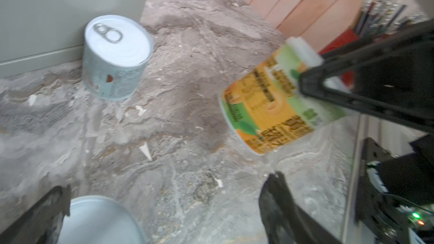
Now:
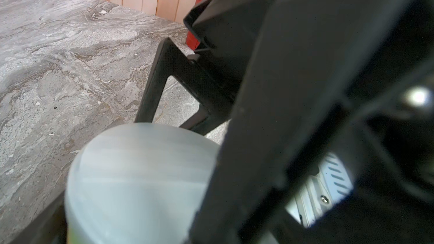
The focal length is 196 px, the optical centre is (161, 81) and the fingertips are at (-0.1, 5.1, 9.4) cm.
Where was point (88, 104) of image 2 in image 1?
[213, 68]
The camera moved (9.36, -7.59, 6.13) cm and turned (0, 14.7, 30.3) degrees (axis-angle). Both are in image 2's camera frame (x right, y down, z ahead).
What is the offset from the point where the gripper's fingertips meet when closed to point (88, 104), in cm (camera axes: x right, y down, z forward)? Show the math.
Same point in image 1: (213, 68)
Lens distortion: small
Without the rotation = (213, 68) rotated by (0, -14.7, -30.3) degrees = (151, 57)
Disparity in x = 151 - 88 = 63 px
Pixels from centre = 151 - 161 = -10 px
Depth = (focal length × move right - pixels from centre × move ahead) / disparity = (196 × 9.36 - (-10) × 6.13) / 63 = (1834.56 - (-61.3)) / 63 = 1895.86 / 63 = 30.1 cm
Right of the camera ≈ -11.2 cm
Down from the camera ≈ 3.2 cm
Offset = (right, down, depth) - fingertips = (-11.2, 3.2, 30.1) - (-0.1, 5.1, 9.4) = (-11.1, -1.9, 20.7) cm
Would closing now pinch that exact spot? no
